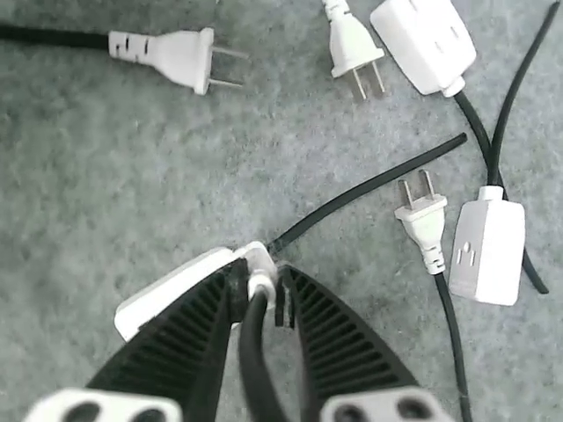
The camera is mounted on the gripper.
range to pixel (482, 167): 21.9 cm
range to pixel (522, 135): 22.9 cm
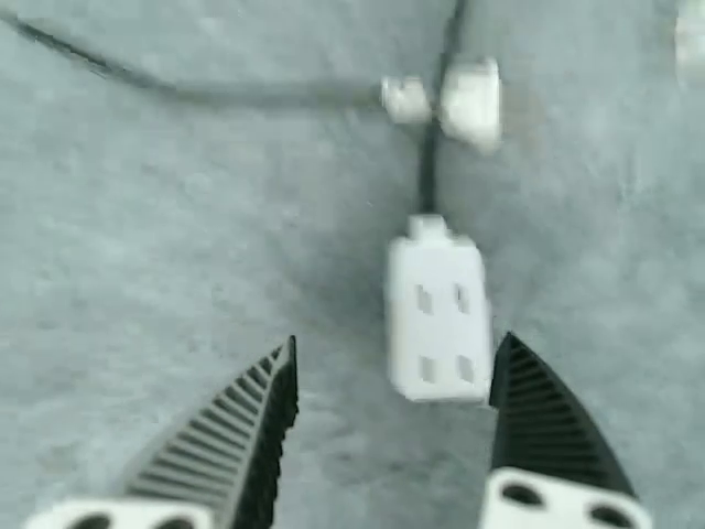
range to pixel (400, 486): 17.3 cm
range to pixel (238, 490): 7.6 cm
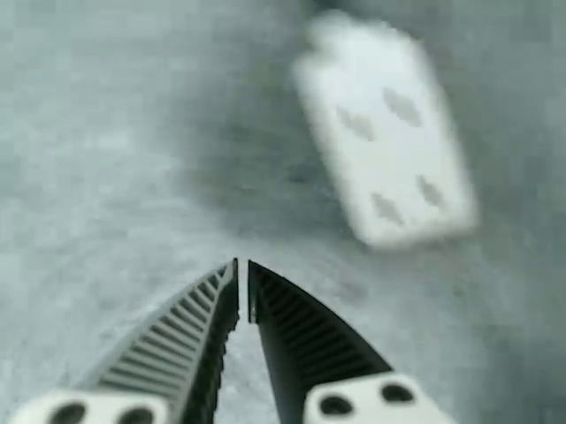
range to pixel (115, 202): 13.9 cm
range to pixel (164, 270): 14.3 cm
